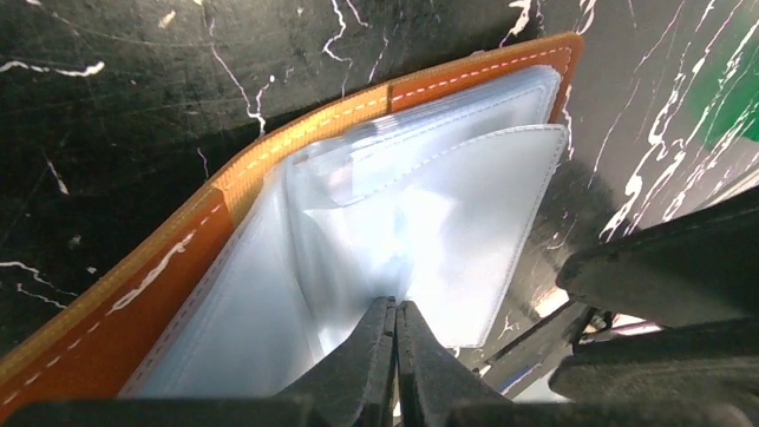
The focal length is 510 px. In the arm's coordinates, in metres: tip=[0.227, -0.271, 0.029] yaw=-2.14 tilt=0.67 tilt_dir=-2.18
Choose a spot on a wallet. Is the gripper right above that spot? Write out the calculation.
Wallet: pixel (374, 204)
Where the gripper would land: (368, 279)
Error right in the image ≈ -0.003 m
Error up in the image ≈ 0.044 m
Image right, in the arm's axes = (cos(yaw), sin(yaw)) = (cos(-2.14), sin(-2.14)) = (-0.539, -0.842)
Image up, in the arm's axes = (-sin(yaw), cos(yaw)) = (0.842, -0.539)
Move = error right × image right + error up × image up = -0.003 × (-0.539, -0.842) + 0.044 × (0.842, -0.539) = (0.039, -0.021) m
Target = tip + move = (0.227, -0.271) + (0.039, -0.021) = (0.266, -0.292) m
Length of the move = √(0.039² + (-0.021)²) = 0.044 m
Lined up (within 0.02 m)? 0.044 ≥ 0.02, so no
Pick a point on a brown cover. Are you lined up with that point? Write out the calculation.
Brown cover: pixel (74, 361)
Where the gripper would land: (368, 279)
Error right in the image ≈ -0.064 m
Error up in the image ≈ 0.065 m, ignoring height (the point only appears below the landing spot because of the viewpoint)
Image right, in the arm's axes = (cos(yaw), sin(yaw)) = (cos(-2.14), sin(-2.14)) = (-0.539, -0.842)
Image up, in the arm's axes = (-sin(yaw), cos(yaw)) = (0.842, -0.539)
Move = error right × image right + error up × image up = -0.064 × (-0.539, -0.842) + 0.065 × (0.842, -0.539) = (0.089, 0.019) m
Target = tip + move = (0.227, -0.271) + (0.089, 0.019) = (0.316, -0.252) m
Length of the move = √(0.089² + 0.019²) = 0.091 m
Lined up (within 0.02 m)? 0.091 ≥ 0.02, so no
